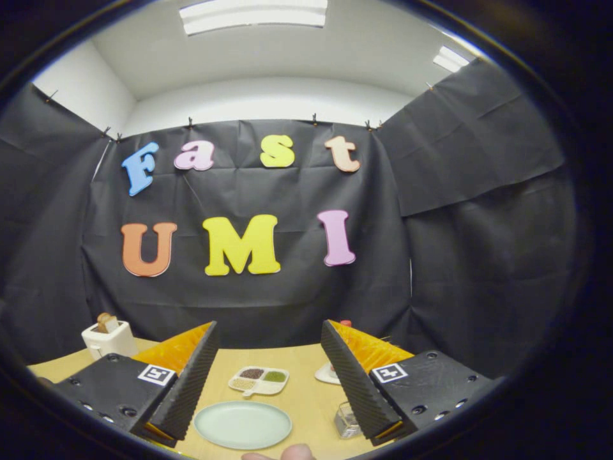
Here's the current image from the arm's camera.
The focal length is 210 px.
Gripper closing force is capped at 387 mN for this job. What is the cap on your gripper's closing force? 387 mN
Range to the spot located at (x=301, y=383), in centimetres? 43.1 cm
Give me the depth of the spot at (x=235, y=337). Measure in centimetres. 76.5 cm
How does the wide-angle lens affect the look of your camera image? The view is strongly curved by fisheye distortion, with dark, blurry edges around it.
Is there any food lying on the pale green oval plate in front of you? No, it's empty.
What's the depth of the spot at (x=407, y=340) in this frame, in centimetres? 89.3 cm
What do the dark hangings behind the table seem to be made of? Black fabric
